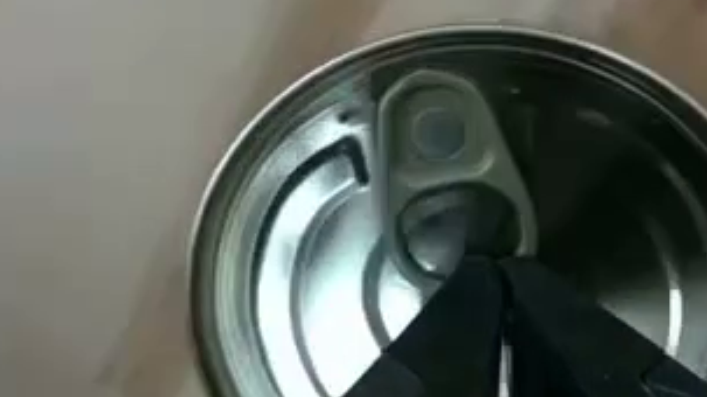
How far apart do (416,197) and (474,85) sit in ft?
0.077

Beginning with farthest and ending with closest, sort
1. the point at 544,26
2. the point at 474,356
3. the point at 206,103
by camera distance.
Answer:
the point at 206,103, the point at 544,26, the point at 474,356

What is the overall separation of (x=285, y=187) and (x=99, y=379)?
72mm

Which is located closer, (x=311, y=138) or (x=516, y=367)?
(x=516, y=367)

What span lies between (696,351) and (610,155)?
0.044 metres

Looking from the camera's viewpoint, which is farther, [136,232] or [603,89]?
[136,232]

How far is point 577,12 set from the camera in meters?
0.133

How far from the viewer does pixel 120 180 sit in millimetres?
167

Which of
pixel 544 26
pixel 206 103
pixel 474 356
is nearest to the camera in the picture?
pixel 474 356

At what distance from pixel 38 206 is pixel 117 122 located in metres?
0.029

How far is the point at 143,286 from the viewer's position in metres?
0.175

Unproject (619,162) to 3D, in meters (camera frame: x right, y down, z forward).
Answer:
(0.051, -0.007, 0.140)

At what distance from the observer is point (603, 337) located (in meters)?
0.076

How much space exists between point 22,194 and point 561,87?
118mm

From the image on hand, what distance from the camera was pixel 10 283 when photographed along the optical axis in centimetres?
18.2

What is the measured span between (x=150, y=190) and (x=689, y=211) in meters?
0.111

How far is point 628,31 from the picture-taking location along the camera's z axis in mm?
132

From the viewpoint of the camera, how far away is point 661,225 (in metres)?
0.142

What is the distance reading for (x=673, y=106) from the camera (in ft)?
0.438

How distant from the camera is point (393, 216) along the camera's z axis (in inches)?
5.45

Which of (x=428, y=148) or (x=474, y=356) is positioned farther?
(x=428, y=148)

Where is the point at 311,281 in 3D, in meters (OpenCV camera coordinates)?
(-0.008, 0.016, 0.155)

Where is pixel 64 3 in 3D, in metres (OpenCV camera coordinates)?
(-0.057, -0.039, 0.155)
